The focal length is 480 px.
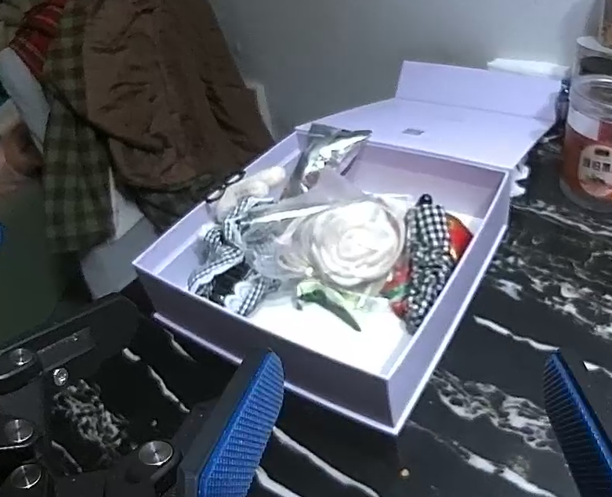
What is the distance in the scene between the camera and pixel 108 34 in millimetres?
764

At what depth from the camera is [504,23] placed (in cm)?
57.3

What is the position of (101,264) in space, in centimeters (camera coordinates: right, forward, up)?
(-38.3, 84.2, -3.3)

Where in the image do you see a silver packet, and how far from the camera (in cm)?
[327, 156], 42.7 cm

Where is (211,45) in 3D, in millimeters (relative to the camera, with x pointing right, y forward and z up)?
(-209, 925, 409)

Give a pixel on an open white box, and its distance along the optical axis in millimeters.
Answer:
(313, 372), 285 millimeters

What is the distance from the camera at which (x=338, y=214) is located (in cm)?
33.9

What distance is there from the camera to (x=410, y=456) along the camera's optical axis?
26.2 cm

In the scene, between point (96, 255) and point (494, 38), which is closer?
point (494, 38)

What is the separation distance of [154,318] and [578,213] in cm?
39.0

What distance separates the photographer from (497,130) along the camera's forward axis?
1.544ft

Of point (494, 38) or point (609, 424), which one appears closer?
point (609, 424)

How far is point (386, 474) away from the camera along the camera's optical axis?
256 millimetres

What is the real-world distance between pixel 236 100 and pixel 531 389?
0.860 metres

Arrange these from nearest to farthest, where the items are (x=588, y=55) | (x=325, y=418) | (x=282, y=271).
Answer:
(x=325, y=418) → (x=282, y=271) → (x=588, y=55)

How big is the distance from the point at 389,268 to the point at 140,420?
8.34 inches

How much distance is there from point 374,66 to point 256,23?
306 millimetres

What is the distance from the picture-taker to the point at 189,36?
891 mm

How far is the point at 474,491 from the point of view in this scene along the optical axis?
0.773ft
